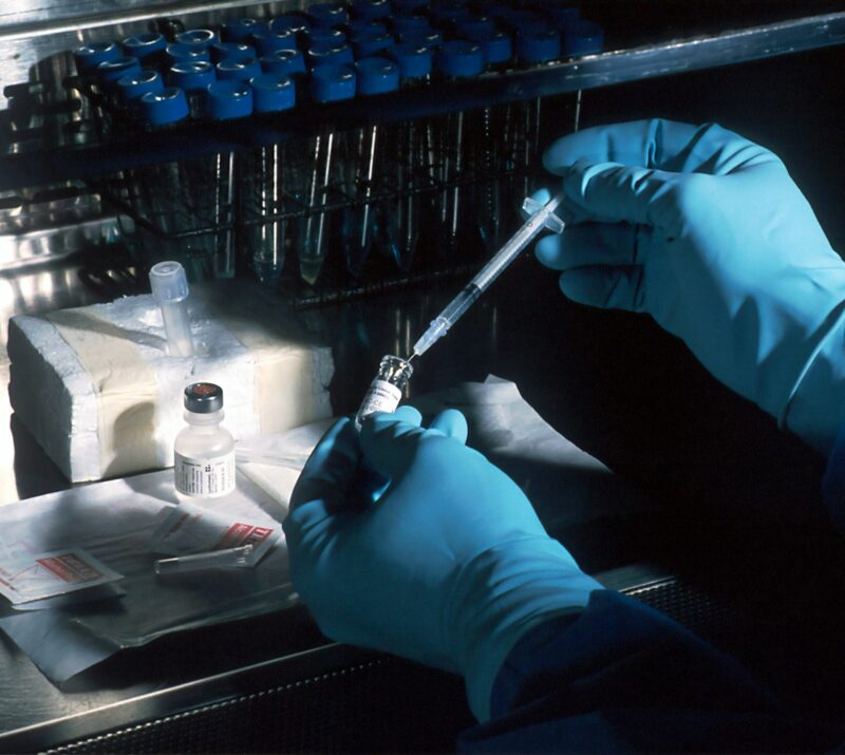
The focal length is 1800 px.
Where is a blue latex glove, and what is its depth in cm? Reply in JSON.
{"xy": [424, 548], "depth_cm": 69.2}
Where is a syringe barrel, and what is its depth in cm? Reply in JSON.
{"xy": [514, 245], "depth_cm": 82.4}
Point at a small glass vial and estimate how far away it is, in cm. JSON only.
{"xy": [204, 446], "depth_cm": 81.4}
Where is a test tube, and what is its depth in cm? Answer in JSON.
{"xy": [409, 162], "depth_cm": 95.4}
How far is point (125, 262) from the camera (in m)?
0.971
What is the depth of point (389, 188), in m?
0.953
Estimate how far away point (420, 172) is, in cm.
95.7
